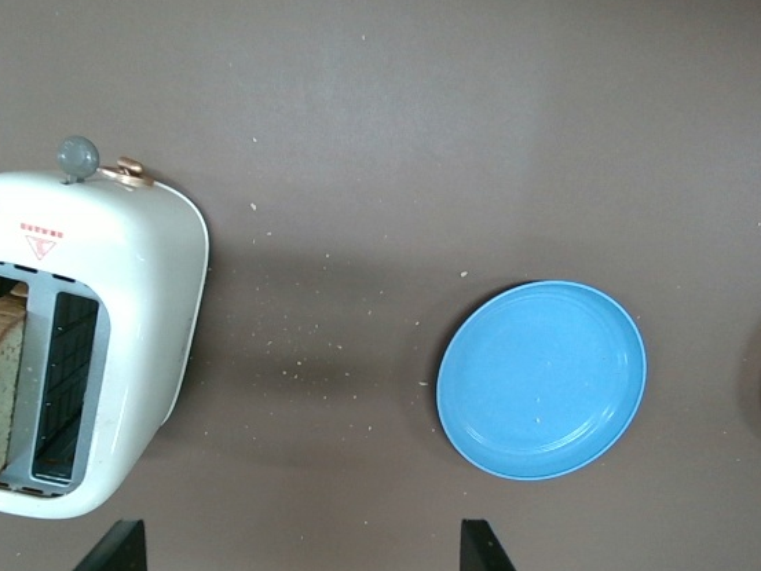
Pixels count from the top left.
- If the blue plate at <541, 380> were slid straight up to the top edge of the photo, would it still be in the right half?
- yes
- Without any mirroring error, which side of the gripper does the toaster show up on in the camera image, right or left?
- left
